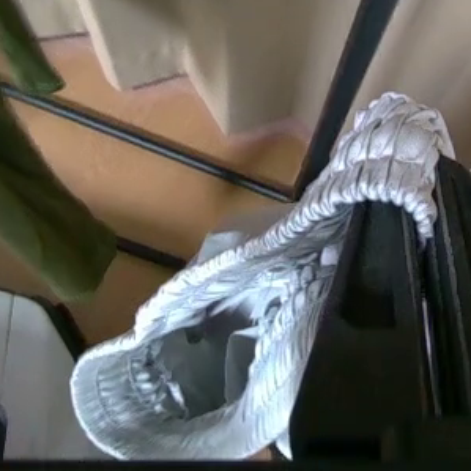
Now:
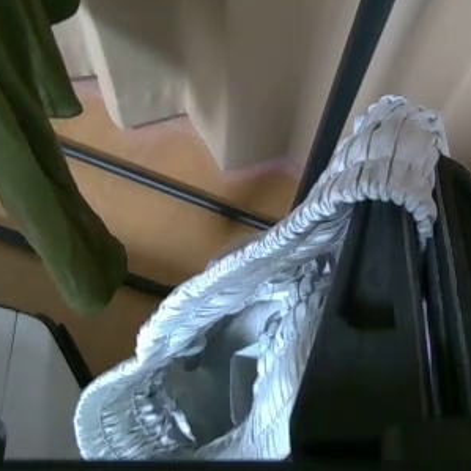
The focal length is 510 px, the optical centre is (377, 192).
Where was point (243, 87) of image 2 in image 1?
[244, 50]
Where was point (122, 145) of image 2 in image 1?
[120, 107]
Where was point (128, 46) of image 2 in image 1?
[121, 4]
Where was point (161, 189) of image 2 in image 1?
[162, 155]
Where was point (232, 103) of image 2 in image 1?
[233, 67]
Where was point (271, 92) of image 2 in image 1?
[275, 55]
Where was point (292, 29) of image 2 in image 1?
out of view
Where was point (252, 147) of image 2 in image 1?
[256, 111]
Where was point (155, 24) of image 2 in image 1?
out of view
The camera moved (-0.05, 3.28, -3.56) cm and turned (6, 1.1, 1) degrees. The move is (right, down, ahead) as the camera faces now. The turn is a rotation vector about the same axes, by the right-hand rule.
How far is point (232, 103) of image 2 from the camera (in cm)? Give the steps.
Same point in image 1: (233, 67)
Lens distortion: small
Corrected for the turn = (233, 67) rotated by (-6, -1.1, -1) degrees = (224, 124)
Shift in y = 124 - 103 = 21 px
Pixels from centre = 124 - 192 = -68 px
Depth = (focal length * move down - pixels from centre * move ahead) / shift = (510 * 3.28 - (-68) * (-3.56)) / 21 = (1672.8 - 242.08) / 21 = 1430.72 / 21 = 68.1 cm
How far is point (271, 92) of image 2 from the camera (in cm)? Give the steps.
Same point in image 1: (275, 55)
Lens distortion: small
Corrected for the turn = (275, 55) rotated by (-6, -1.1, -1) degrees = (265, 112)
Shift in y = 112 - 92 = 20 px
Pixels from centre = 112 - 192 = -80 px
Depth = (focal length * move down - pixels from centre * move ahead) / shift = (510 * 3.28 - (-80) * (-3.56)) / 20 = (1672.8 - 284.8) / 20 = 1388 / 20 = 69.4 cm
